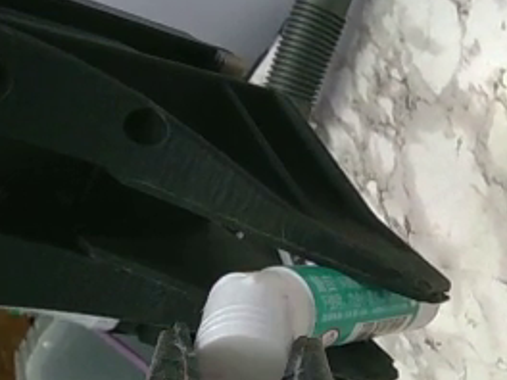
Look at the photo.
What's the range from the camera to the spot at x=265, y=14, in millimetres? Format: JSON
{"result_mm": 777}
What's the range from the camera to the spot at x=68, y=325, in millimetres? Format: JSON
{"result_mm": 1007}
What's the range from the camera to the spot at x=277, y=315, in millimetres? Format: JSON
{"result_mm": 140}
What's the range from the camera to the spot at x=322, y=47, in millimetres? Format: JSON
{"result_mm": 621}
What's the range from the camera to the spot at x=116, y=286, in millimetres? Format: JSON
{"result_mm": 178}
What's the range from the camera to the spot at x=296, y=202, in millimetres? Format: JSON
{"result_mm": 181}
